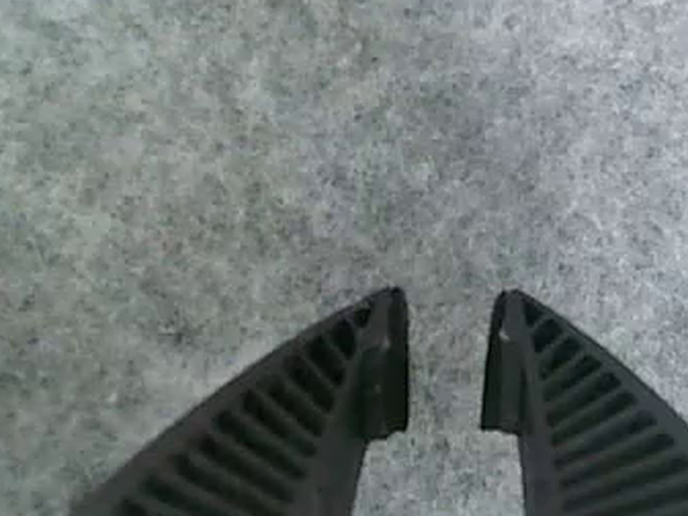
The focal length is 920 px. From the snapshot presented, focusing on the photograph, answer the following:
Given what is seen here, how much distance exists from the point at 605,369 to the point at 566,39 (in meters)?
0.07

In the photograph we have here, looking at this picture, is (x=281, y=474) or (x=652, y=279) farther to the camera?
(x=652, y=279)

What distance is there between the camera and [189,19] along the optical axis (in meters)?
0.15

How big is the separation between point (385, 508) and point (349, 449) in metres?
0.04

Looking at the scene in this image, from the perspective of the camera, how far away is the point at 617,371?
0.356ft

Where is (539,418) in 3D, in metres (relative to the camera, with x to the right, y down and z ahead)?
(0.022, 0.018, 0.104)

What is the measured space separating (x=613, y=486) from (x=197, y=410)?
45 mm

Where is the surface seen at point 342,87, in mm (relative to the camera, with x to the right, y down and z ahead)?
(0, -28, 150)

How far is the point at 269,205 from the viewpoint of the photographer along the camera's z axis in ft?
0.49

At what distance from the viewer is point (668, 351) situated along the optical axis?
153mm

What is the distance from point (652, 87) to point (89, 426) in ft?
0.35

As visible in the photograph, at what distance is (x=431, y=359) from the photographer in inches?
5.88

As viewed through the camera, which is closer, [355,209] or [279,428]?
[279,428]

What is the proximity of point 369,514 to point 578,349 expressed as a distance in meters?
0.05

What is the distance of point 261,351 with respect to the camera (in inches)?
5.78

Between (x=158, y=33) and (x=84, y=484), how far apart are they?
0.07 meters

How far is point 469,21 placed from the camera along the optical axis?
153mm

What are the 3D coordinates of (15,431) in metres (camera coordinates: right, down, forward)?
(-0.046, 0.024, 0.143)

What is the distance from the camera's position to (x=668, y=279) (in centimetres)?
15.4

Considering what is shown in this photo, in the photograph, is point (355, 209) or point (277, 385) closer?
point (277, 385)

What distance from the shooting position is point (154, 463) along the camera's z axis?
0.323 feet
